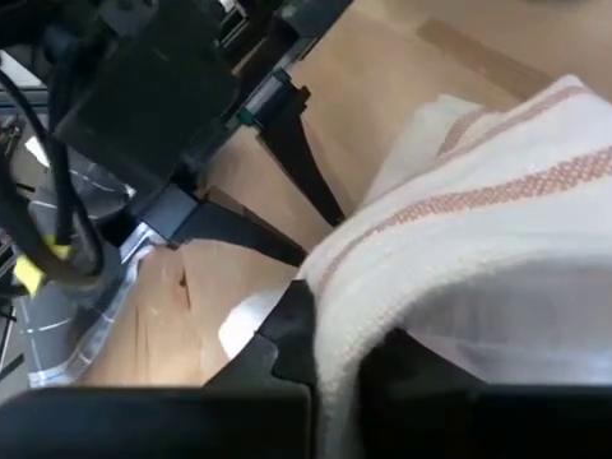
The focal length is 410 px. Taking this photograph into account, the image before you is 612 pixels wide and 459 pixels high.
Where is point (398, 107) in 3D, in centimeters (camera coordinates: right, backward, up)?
(5.4, -24.7, 7.2)

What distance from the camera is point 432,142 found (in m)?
0.214

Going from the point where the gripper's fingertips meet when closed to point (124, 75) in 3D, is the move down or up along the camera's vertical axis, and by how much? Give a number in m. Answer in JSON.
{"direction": "up", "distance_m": 0.061}

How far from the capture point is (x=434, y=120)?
0.219 m

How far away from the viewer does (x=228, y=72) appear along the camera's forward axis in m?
0.123

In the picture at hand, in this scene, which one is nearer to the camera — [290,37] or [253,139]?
[290,37]

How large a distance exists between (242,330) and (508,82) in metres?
0.189

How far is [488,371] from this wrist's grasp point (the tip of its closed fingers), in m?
0.067

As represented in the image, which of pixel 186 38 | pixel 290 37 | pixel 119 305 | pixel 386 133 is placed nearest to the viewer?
pixel 186 38

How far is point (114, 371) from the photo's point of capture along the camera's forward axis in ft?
0.951

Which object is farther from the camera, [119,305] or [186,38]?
[119,305]

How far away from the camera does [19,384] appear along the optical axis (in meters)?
1.788

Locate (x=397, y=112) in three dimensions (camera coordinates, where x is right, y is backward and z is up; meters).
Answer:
(0.053, -0.246, 0.068)

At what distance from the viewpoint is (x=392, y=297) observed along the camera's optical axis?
0.272 ft

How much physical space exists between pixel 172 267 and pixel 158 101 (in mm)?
212

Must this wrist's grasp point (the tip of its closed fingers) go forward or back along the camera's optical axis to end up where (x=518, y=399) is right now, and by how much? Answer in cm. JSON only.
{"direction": "back", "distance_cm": 7.4}

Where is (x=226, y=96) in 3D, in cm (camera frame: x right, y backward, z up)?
(-2.4, -12.4, 4.0)

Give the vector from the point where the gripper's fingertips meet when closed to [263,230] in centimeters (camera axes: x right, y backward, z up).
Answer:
(-2.4, -8.8, 1.8)

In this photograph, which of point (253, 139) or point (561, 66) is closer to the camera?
point (561, 66)

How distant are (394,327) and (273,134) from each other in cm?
12.5

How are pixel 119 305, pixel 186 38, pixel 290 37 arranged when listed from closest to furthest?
pixel 186 38 → pixel 290 37 → pixel 119 305

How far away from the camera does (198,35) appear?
0.116 meters

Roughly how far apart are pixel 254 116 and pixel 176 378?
0.166 metres

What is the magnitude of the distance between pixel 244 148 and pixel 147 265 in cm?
12.5

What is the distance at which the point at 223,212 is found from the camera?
0.183 meters

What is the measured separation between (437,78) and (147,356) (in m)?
0.254

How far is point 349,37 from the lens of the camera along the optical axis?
31.5cm
